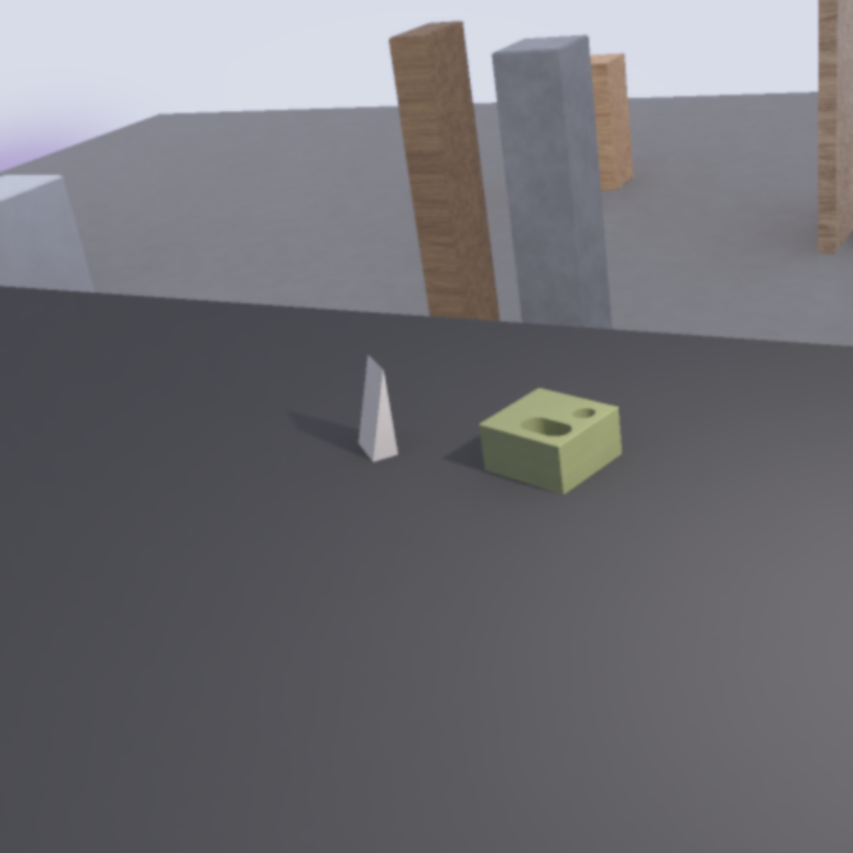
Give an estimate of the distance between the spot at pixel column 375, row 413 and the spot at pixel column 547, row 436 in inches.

6.9

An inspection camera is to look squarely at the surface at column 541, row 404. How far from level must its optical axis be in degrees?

90

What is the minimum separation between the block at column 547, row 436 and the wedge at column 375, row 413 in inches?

3.7

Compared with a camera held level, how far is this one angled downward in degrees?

25

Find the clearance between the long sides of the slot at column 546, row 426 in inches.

1.0

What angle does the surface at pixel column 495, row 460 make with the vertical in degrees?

0

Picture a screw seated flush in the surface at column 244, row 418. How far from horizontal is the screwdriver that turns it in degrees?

90

